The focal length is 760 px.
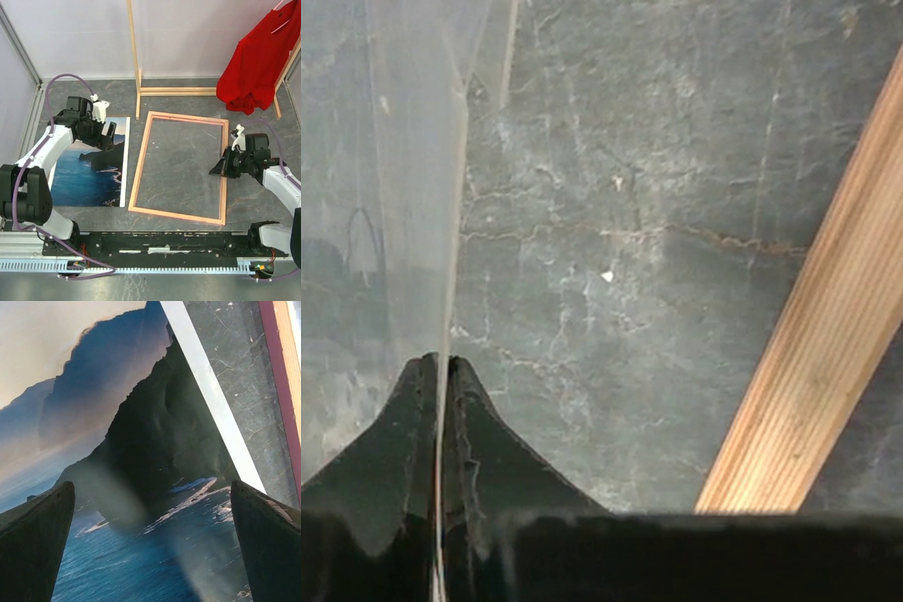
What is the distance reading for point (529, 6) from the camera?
7.04 inches

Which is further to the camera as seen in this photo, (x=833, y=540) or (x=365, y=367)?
(x=365, y=367)

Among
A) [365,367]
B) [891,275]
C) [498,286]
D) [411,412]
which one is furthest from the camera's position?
[365,367]

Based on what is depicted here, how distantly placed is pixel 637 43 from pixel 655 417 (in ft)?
0.300

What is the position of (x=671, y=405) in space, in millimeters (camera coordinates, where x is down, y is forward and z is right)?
(26, 197, 16)

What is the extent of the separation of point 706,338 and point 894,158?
2.22 inches

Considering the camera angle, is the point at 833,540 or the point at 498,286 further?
the point at 498,286

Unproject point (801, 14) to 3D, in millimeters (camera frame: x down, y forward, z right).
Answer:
(-55, 155, 37)

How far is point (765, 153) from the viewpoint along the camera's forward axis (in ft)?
0.546

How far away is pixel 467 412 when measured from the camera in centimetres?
11.0

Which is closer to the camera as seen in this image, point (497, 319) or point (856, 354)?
point (856, 354)

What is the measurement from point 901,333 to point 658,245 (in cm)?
5.3

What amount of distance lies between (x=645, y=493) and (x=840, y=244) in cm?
8.5

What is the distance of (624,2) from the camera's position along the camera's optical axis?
16.8 cm

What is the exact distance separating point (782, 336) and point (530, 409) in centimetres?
7.6

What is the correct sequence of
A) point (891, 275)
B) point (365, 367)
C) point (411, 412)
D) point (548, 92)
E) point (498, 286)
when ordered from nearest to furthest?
point (411, 412) → point (891, 275) → point (548, 92) → point (498, 286) → point (365, 367)

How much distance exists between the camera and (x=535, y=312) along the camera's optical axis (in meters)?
0.207

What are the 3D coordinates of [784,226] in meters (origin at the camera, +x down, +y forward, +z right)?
(-0.016, 0.170, 0.037)

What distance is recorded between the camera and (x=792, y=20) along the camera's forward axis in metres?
0.156

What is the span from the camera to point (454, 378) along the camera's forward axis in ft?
0.420

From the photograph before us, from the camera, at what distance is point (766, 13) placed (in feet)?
0.515

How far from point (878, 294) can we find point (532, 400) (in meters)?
0.096

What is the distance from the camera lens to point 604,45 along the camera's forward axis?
173mm
